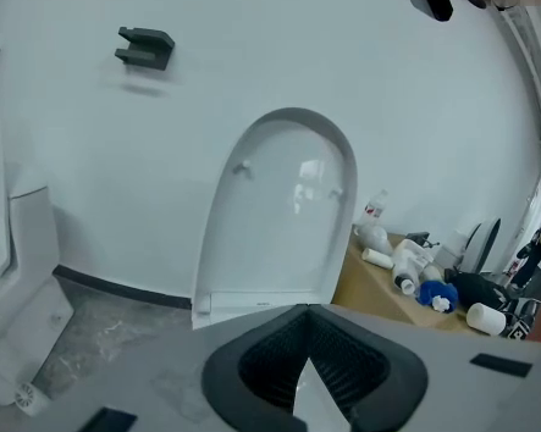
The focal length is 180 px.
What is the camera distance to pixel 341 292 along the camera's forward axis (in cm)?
52.2

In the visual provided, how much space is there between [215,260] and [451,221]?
138.8 cm

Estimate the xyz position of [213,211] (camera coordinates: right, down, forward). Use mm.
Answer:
(-118, -9, 378)

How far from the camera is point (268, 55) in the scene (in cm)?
48.5

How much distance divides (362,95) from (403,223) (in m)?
0.67

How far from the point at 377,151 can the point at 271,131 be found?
513 mm

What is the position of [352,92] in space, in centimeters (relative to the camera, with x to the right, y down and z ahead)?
(28.2, -45.6, 54.9)

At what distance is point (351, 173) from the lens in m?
0.45

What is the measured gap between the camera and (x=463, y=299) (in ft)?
1.25

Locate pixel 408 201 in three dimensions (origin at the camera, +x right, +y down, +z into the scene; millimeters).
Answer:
(682, -71, 759)

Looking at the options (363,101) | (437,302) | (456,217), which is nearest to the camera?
(437,302)

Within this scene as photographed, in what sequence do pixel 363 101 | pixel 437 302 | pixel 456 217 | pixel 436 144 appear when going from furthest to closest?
1. pixel 456 217
2. pixel 436 144
3. pixel 363 101
4. pixel 437 302

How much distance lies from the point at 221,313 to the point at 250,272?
4.97 inches

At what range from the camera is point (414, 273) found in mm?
404

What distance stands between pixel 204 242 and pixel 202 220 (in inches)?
13.24

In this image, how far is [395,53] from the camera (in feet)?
1.58

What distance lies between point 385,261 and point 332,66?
2.251 ft

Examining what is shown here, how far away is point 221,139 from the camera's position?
0.59 metres

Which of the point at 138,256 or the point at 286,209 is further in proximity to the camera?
the point at 138,256

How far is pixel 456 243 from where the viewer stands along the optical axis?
2.256ft

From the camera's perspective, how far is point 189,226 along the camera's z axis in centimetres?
70.1

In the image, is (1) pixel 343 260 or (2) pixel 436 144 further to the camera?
(2) pixel 436 144

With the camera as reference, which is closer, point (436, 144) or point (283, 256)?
point (283, 256)
